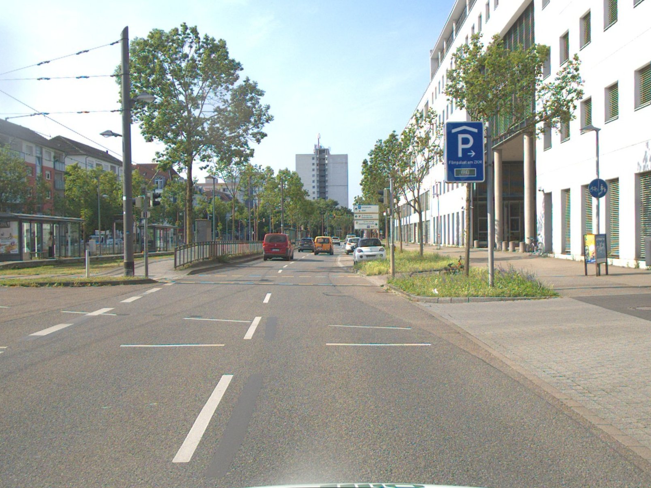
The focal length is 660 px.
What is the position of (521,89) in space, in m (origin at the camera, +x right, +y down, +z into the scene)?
(5.82, -4.38, 19.40)

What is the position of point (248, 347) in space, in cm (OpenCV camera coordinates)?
(-111, 142, 947)

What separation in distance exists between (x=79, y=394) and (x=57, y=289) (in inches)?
559

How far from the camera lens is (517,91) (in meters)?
19.3

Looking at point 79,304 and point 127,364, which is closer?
point 127,364

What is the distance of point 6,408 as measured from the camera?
6.09 metres

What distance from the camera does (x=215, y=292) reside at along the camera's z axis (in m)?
19.4

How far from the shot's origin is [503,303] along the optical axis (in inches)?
591

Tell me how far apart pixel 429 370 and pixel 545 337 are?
133 inches

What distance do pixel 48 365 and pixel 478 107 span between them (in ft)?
53.1

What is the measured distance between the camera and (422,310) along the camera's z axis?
14840 mm

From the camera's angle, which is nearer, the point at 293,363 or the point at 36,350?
the point at 293,363

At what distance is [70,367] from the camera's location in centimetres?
794

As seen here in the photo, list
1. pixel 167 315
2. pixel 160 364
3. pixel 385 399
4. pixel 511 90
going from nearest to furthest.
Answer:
pixel 385 399 → pixel 160 364 → pixel 167 315 → pixel 511 90

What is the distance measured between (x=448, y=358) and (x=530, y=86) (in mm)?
12960

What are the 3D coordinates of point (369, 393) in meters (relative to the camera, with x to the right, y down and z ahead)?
(0.45, 1.43, 6.62)

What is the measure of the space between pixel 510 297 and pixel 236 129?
1925 cm

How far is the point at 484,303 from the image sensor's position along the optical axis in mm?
15361

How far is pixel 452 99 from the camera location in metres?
20.5

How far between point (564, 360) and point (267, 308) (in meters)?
8.14

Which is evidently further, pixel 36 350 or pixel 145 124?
pixel 145 124

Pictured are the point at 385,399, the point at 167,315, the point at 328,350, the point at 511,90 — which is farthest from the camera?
the point at 511,90

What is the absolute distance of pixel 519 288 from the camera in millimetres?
16053
